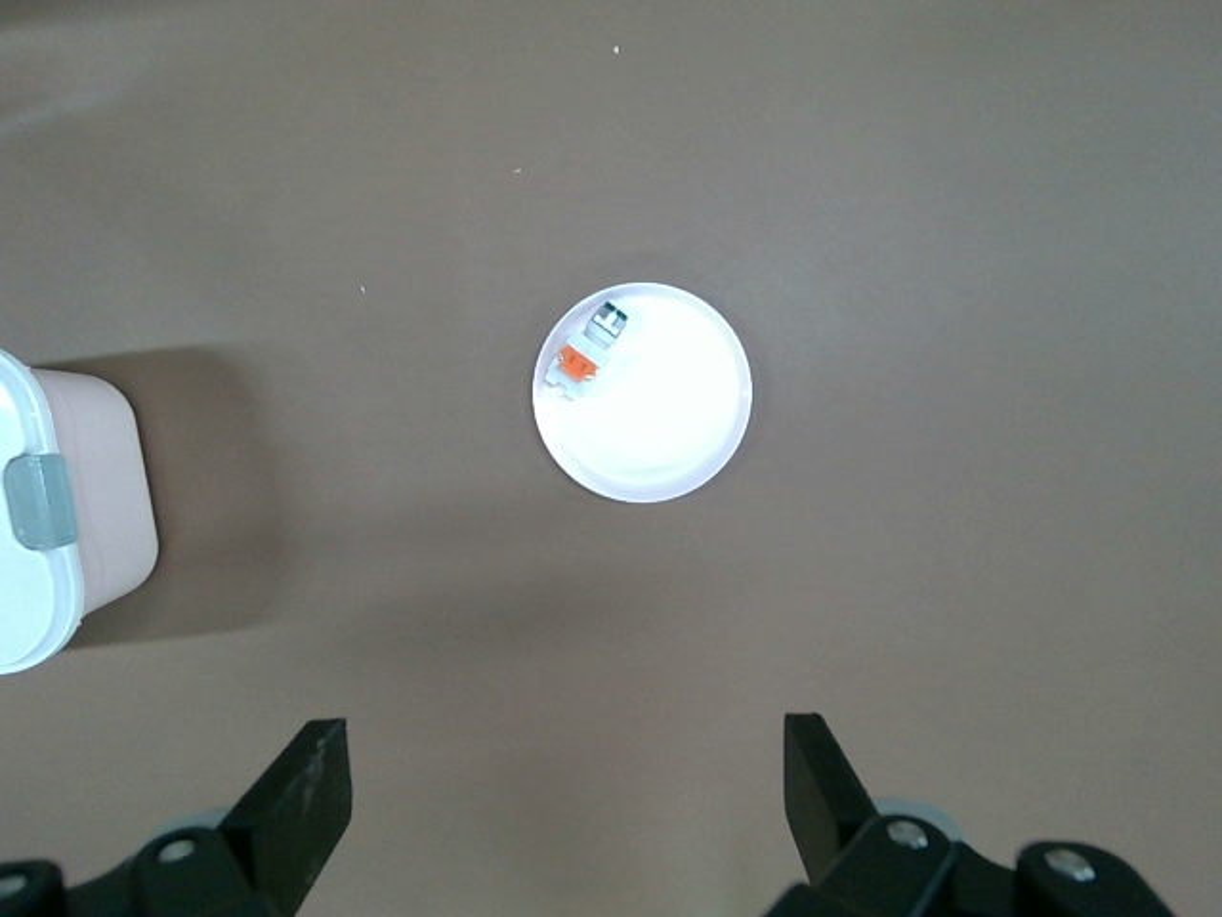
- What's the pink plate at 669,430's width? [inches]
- 7.3 in
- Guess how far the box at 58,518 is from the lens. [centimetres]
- 50.8 cm
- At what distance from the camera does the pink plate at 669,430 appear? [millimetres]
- 639 mm
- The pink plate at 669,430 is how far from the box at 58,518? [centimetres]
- 45.7 cm
